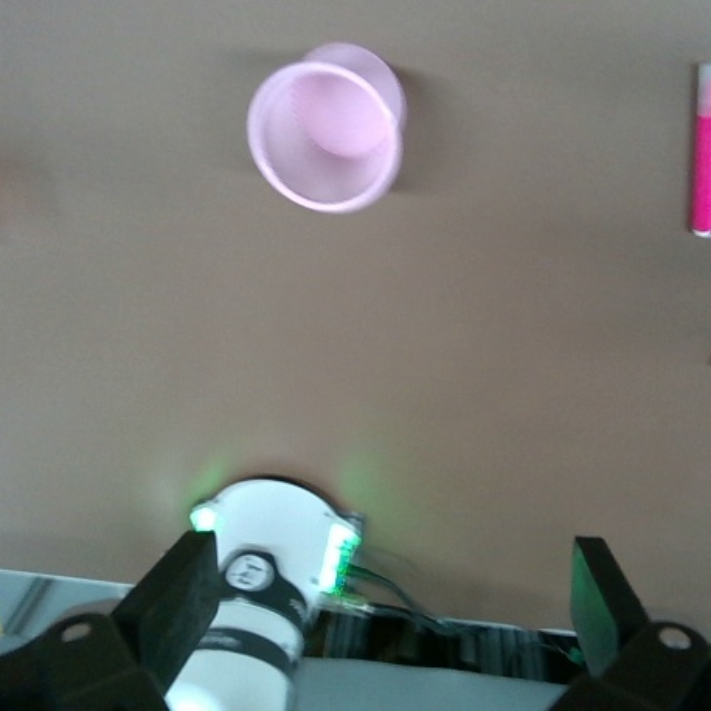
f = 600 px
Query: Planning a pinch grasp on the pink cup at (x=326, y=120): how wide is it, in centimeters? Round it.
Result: 9 cm
